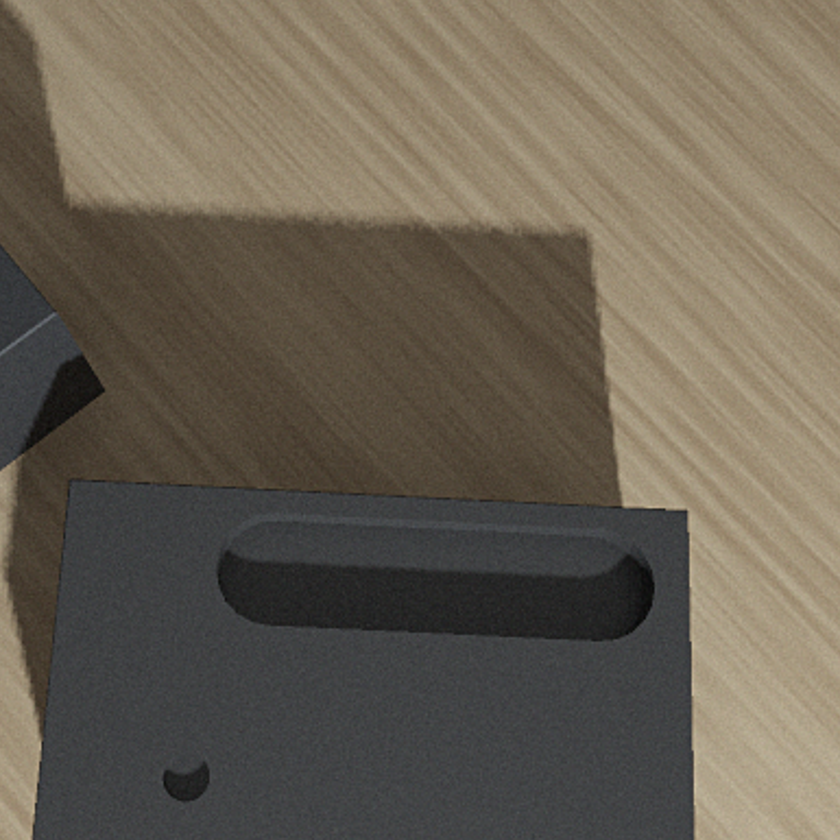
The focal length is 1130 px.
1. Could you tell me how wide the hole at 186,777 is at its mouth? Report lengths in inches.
0.4
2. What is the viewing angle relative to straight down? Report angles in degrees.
17
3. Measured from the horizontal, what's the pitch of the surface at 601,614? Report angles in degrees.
0
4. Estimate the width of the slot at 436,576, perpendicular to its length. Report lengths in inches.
0.9
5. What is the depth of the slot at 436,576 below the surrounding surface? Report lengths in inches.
0.3
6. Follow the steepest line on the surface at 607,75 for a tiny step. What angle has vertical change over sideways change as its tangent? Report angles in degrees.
0
